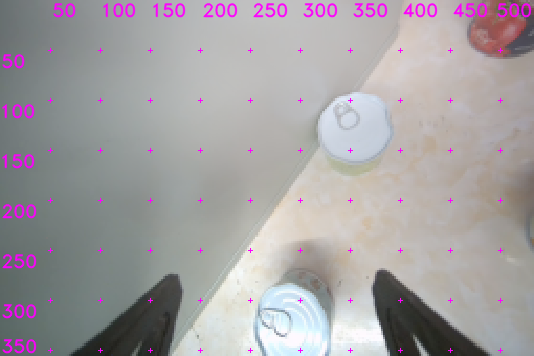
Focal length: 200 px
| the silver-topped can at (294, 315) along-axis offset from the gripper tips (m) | 0.049 |
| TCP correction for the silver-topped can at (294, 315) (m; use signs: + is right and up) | [0.019, -0.114] |
